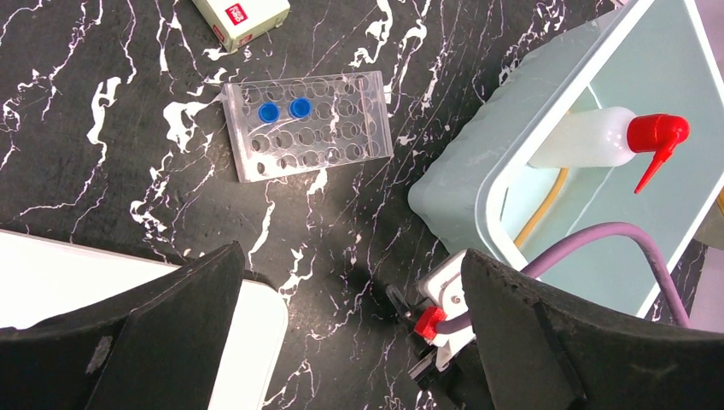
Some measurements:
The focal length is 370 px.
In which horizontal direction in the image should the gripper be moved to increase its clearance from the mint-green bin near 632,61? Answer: left
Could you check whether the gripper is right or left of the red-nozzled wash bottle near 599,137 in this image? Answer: left
